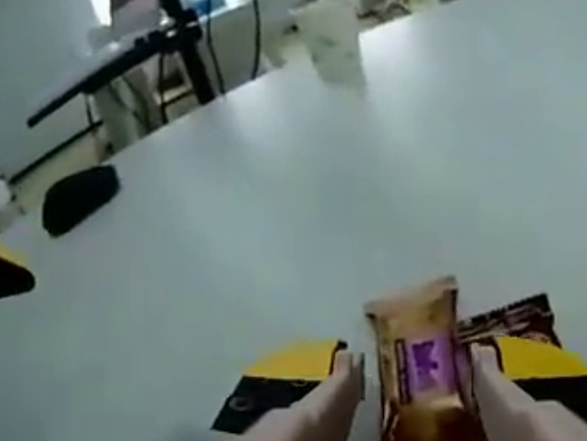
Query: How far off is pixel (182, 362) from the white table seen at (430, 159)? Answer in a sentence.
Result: Taking depth into account, the white table seen at (430, 159) and pixel (182, 362) are 7.5 inches apart.
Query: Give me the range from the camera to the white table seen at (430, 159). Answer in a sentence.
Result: In camera coordinates, the white table seen at (430, 159) has a depth of 9.6 inches.
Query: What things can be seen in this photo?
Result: A pale table, a tan packet with a purple label, a dark wrapper, a black object, a clear cup-like item, and a black stand with cables in the background.
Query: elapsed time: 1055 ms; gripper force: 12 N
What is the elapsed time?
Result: 1055 ms
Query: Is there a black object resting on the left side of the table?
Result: Yes, there is a dark object near the table's left edge.
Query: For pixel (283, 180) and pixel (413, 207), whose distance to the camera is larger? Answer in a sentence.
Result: Depth comparison of pixel (283, 180) and pixel (413, 207): the farther is pixel (283, 180).
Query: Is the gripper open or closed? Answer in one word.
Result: Open
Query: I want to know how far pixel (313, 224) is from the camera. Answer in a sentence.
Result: From where the picture was taken, pixel (313, 224) is about 9.3 inches away.
